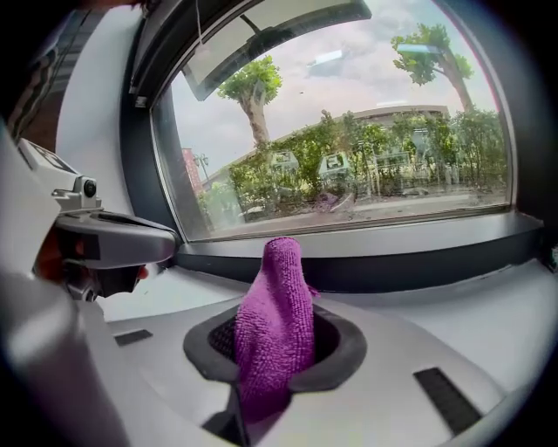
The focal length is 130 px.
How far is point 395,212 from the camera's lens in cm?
15.3

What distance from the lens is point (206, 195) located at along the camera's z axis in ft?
1.08

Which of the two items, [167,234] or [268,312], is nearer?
[268,312]

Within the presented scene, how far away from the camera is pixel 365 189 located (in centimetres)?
16.8

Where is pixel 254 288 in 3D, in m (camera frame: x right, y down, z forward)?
(-0.017, 0.040, 0.082)

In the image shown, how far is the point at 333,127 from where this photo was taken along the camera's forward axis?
6.17 inches

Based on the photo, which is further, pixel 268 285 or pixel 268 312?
pixel 268 285

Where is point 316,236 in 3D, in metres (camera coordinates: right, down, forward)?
(0.054, 0.012, 0.183)

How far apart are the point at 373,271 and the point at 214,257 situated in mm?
241

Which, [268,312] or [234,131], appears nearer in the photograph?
[268,312]

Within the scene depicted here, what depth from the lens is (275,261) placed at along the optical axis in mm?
89

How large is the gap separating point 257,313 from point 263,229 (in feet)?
0.70

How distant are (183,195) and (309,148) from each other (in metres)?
0.42

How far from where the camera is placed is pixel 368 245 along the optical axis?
0.12 meters

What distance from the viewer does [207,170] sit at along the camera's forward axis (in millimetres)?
297

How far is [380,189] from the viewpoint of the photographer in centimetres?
15.8

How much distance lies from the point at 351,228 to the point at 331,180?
0.255ft

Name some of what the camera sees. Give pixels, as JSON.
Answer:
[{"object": "cloth", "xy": [275, 324]}]
